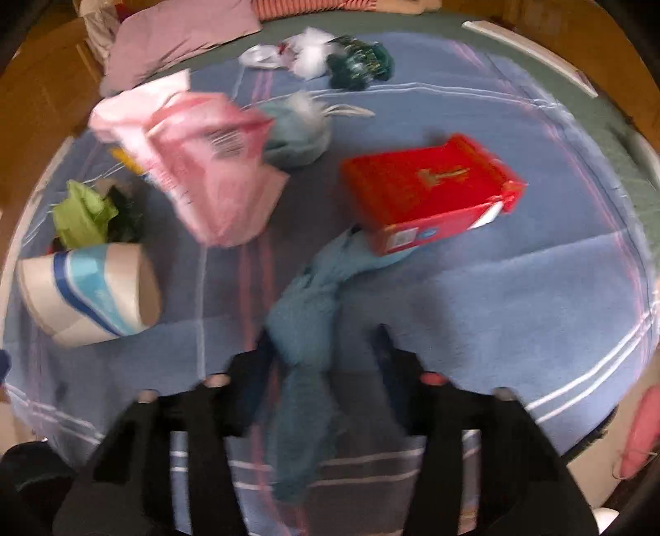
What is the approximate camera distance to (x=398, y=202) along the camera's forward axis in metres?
0.117

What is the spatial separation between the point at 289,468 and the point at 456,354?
10.0 centimetres

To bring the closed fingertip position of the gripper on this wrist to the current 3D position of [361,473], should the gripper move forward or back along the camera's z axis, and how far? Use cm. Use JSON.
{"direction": "back", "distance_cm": 3.7}

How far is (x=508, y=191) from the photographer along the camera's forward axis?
0.366 ft

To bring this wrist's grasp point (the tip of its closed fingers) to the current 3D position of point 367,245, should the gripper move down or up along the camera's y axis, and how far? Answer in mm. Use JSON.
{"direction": "up", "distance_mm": 48}

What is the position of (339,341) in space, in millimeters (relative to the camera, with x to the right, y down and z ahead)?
(6, 36, 121)

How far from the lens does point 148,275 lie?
0.406 feet

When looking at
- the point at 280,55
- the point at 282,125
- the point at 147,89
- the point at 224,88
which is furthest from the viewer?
the point at 224,88

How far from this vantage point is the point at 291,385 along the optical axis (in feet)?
0.350

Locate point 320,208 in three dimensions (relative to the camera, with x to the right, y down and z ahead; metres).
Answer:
(-0.004, -0.037, 0.155)

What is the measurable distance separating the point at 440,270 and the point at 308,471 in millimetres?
126

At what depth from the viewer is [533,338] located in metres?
0.107

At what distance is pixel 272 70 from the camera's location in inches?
10.46

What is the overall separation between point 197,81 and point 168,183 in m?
0.364

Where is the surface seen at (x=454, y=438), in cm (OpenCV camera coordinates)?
(3.6, 4.8, 5.2)

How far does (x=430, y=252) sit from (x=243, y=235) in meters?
0.103

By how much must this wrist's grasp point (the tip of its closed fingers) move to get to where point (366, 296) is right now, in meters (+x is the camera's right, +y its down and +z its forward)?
(0.019, -0.022, 0.000)

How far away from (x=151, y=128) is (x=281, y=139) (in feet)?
0.273

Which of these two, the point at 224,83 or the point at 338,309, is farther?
the point at 224,83

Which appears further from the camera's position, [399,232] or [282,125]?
[282,125]

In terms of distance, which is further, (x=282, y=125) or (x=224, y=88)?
(x=224, y=88)

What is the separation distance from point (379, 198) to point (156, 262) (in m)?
0.155

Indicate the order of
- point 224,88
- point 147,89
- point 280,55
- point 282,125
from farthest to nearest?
point 224,88 > point 280,55 > point 282,125 > point 147,89

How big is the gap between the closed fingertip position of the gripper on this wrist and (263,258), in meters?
0.059

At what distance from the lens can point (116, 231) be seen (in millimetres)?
148

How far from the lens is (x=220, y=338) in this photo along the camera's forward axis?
5.02 inches

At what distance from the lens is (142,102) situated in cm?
7.6
